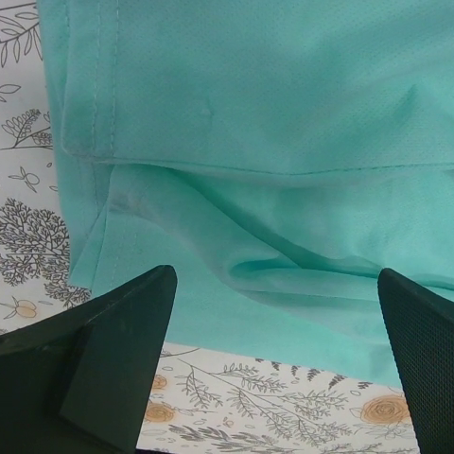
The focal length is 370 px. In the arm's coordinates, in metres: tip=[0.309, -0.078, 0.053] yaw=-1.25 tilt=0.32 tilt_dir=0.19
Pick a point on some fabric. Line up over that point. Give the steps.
Fabric: at (281, 150)
Spot straight below the gripper: (271, 225)
Offset right in the image: about 0.005 m
Offset up in the image: about 0.043 m
Image right, in the arm's axes = (cos(yaw), sin(yaw)) = (cos(-1.25), sin(-1.25)) = (0.315, -0.949)
Image up, in the arm's axes = (-sin(yaw), cos(yaw)) = (0.949, 0.315)
Move = offset right * image right + offset up * image up = 0.005 * (0.315, -0.949) + 0.043 * (0.949, 0.315) = (0.042, 0.009) m
Goal = tip + move = (0.309, -0.078) + (0.042, 0.009) = (0.351, -0.069) m
Length of the move = sqrt(0.042^2 + 0.009^2) = 0.043 m
Lined up already (within 0.02 m)? 0.043 >= 0.02, so no
